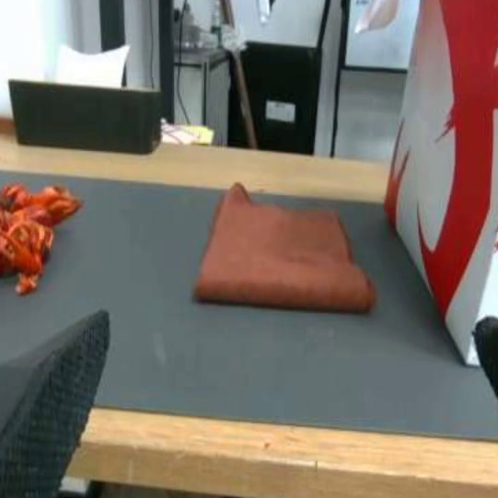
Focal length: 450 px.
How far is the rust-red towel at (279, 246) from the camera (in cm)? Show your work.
True size ≈ 13.9 cm
Edge pixels: (208, 241), (351, 253)
Size in the image = √((351 - 208)² + (253 - 241)²) = 144 px
Distance from the camera = focal length · true size / size in the image = 450 · 13.9 / 144 = 43.4 cm
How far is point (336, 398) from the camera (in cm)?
28.9
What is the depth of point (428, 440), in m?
0.266
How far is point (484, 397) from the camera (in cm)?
30.0
